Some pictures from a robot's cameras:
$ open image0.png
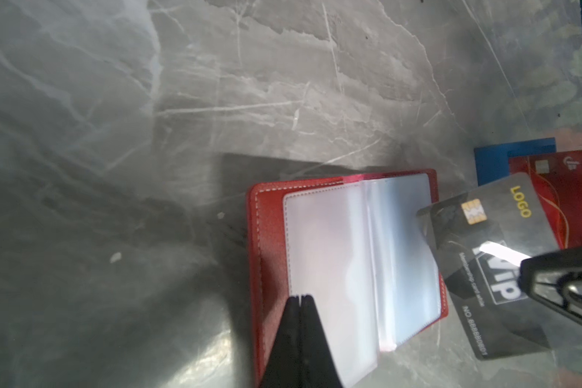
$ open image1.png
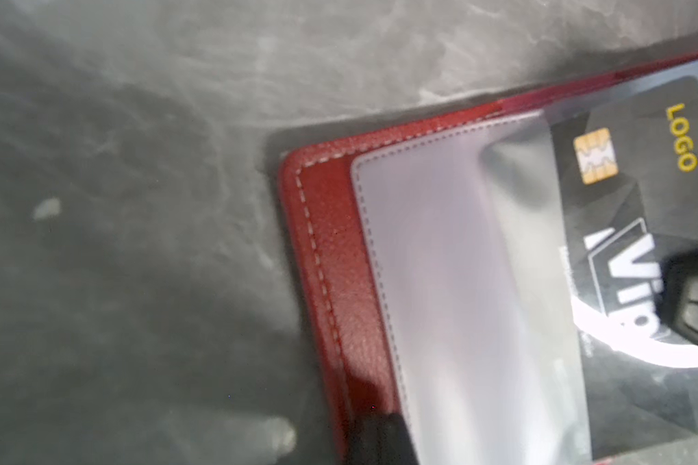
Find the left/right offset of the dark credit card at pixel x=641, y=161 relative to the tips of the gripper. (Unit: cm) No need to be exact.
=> right 7
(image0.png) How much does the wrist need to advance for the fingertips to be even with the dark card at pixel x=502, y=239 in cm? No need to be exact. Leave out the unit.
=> 4
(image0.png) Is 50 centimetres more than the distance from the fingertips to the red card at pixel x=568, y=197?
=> Yep
